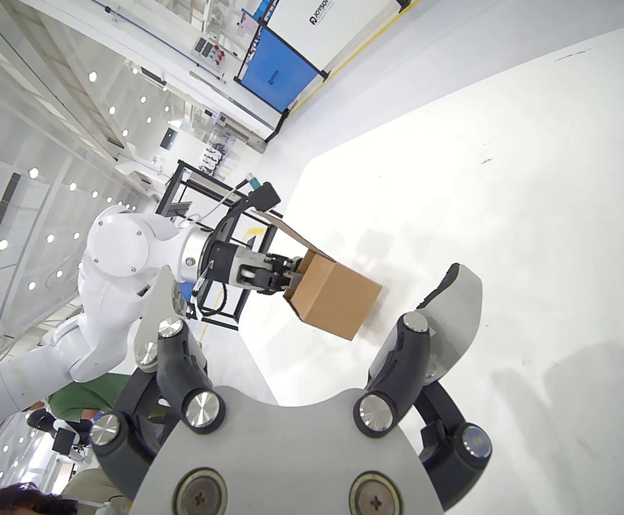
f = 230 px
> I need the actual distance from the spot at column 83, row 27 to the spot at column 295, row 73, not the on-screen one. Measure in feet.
Around 9.0 feet.
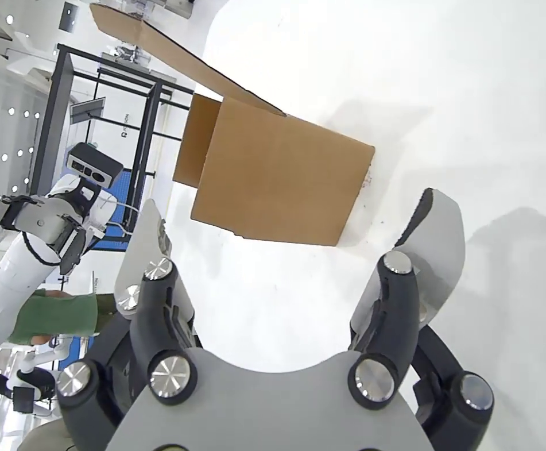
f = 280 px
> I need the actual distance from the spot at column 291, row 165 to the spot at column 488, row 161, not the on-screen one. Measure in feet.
Around 0.4 feet.
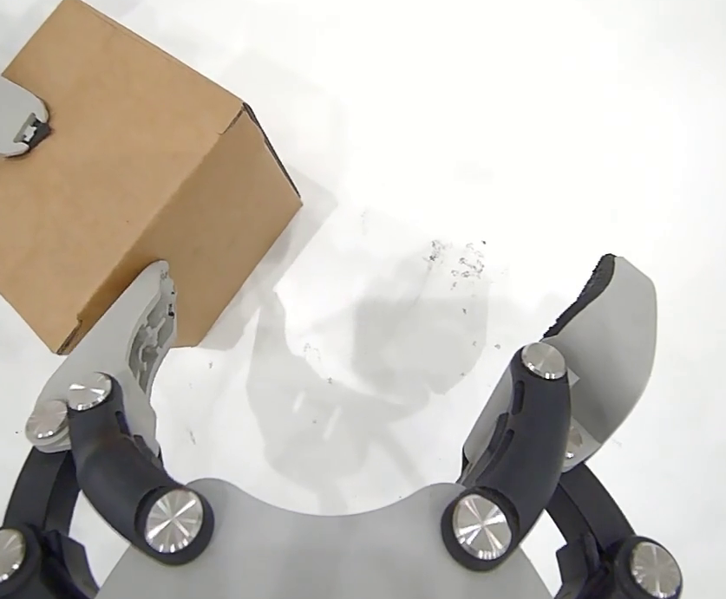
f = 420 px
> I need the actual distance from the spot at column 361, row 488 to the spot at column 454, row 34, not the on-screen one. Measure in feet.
Around 0.7 feet.
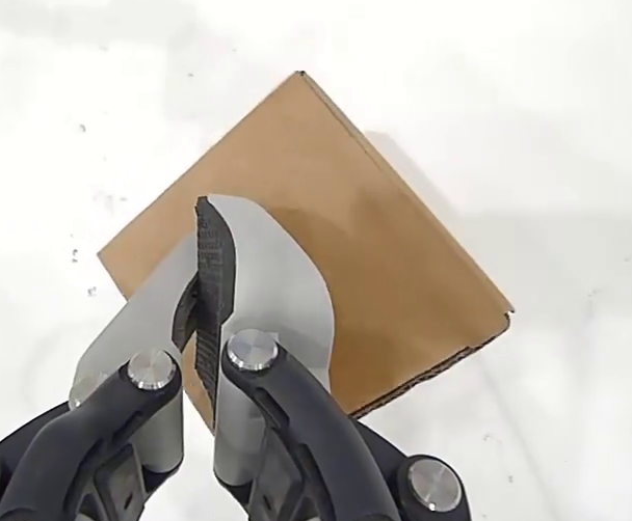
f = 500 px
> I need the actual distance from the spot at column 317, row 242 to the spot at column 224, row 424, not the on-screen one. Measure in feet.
Around 0.2 feet.
